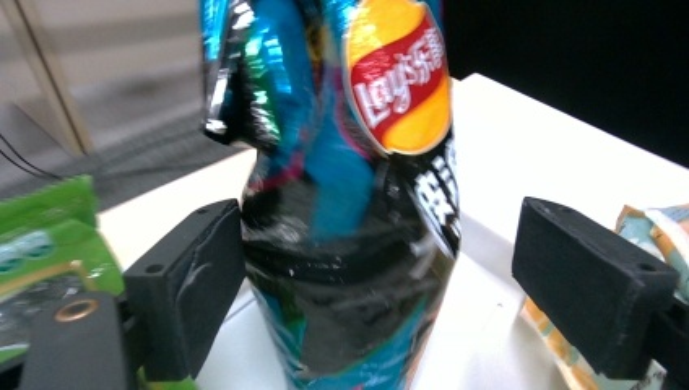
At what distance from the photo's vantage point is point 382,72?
78mm

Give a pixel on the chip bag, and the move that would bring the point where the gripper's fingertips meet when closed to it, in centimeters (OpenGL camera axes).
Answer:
(350, 202), offset (-0.8, 0.6, 3.1)

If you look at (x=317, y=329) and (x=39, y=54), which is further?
(x=39, y=54)

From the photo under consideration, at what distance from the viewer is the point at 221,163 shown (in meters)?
0.341

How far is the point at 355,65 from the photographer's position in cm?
7.6

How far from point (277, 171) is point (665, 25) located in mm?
1060

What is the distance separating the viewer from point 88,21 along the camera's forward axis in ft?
3.514

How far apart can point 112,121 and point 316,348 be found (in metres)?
1.620

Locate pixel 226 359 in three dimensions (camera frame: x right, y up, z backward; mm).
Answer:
(-65, -91, -194)

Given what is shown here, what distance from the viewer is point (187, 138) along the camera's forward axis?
1.398m

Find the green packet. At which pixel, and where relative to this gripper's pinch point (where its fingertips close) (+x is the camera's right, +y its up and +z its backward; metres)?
(41, 226), offset (-0.127, -0.005, -0.022)

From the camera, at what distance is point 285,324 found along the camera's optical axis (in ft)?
0.322

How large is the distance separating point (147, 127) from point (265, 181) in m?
1.554

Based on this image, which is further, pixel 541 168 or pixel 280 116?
pixel 541 168

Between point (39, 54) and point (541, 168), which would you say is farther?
point (39, 54)

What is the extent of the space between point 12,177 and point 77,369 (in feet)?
4.842

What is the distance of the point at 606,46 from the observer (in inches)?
33.90

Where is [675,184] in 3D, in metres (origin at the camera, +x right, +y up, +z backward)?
(0.384, 0.013, -0.407)

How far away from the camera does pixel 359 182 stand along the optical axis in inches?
3.22
